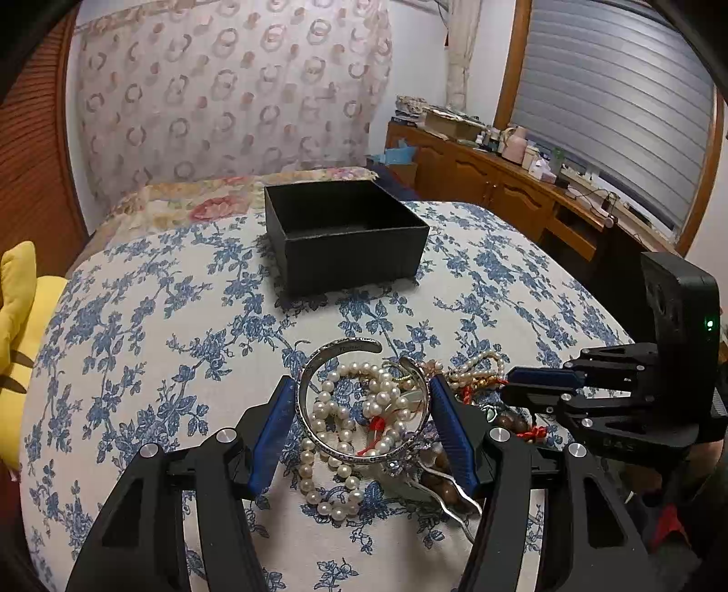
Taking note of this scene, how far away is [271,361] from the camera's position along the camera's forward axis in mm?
184

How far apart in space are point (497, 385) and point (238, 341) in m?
0.196

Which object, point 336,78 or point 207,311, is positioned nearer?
point 207,311

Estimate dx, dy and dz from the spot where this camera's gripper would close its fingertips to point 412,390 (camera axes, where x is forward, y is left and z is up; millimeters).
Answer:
(39, -31, -16)

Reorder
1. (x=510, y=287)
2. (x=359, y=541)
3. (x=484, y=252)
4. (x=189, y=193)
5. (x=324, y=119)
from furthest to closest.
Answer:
(x=324, y=119) > (x=189, y=193) > (x=484, y=252) > (x=510, y=287) > (x=359, y=541)

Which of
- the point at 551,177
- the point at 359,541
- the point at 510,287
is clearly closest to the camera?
the point at 359,541

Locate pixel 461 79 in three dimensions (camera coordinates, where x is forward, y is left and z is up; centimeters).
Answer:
(148.7, -74.0, 175.2)

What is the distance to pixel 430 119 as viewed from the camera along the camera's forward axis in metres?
1.577

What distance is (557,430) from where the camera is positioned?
0.164 m

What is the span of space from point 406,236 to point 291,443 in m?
0.186

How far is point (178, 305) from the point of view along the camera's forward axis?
20.7cm

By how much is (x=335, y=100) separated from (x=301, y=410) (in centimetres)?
219.1

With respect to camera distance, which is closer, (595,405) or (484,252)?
(595,405)

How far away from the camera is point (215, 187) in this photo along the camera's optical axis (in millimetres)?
1077

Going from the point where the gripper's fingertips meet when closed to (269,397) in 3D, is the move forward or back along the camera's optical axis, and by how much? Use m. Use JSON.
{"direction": "forward", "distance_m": 0.034}

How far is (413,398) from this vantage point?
0.160 metres

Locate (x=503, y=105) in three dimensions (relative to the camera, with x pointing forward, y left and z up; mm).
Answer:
(1396, -988, 1438)

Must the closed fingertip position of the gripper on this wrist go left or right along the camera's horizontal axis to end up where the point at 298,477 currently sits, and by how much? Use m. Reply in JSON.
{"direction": "left", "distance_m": 0.035}

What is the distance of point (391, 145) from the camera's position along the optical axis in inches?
78.93

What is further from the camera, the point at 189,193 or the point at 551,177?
the point at 551,177

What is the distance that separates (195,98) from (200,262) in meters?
1.877

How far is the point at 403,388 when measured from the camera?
180mm

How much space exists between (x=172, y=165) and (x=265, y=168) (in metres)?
0.708

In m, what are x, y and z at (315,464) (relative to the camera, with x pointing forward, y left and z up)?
(0.139, 0.027, -0.086)

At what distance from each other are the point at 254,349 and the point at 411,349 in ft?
0.381

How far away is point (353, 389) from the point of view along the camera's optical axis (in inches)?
7.04

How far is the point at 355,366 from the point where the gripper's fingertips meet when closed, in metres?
0.054
